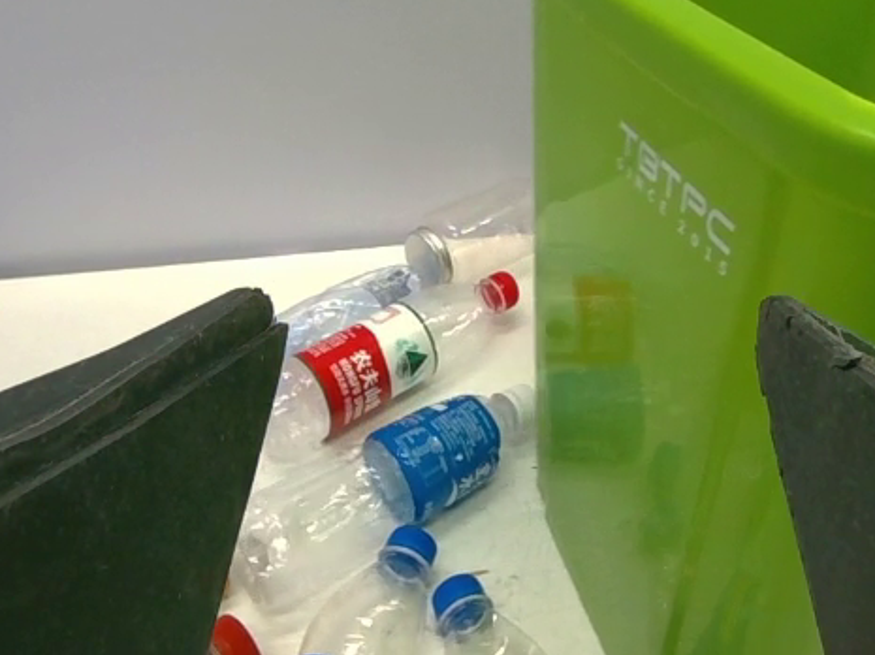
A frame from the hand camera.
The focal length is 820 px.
Distance of the label at (371, 360) from the lens? I need it in centimeters.
Around 56.6 cm
how long is the thing, the label at (371, 360)
I need it in centimeters.
Around 8.6 cm
The label at (371, 360) less wide than 9 cm? True or false?
True
How far into the scene is the blue-capped bottle at (460, 610), counting from the camera? I need it in centimeters.
Around 45.4 cm
